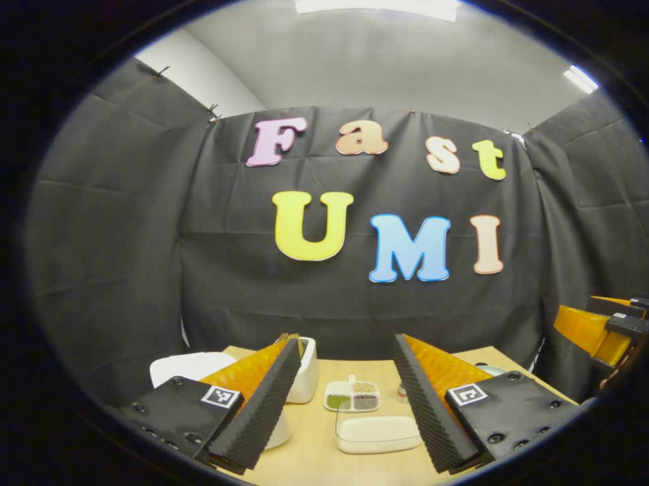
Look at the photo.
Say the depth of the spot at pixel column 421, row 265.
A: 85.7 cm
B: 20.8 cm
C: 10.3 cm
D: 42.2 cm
A: 85.7 cm
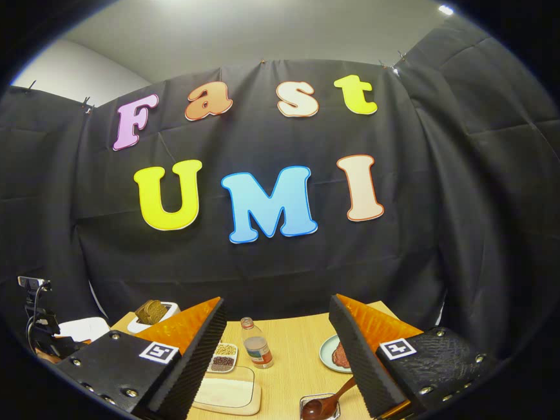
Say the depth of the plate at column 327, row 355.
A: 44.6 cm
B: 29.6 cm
A: 44.6 cm
